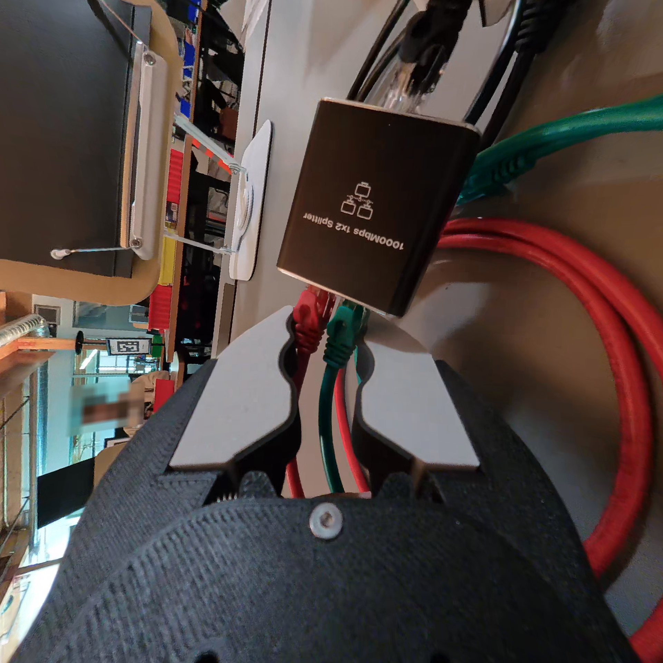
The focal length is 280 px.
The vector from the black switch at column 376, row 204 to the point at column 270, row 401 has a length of 0.07 m.
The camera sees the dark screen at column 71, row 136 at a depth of 0.30 m.
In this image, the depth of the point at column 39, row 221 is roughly 0.31 m.
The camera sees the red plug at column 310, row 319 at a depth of 0.11 m.
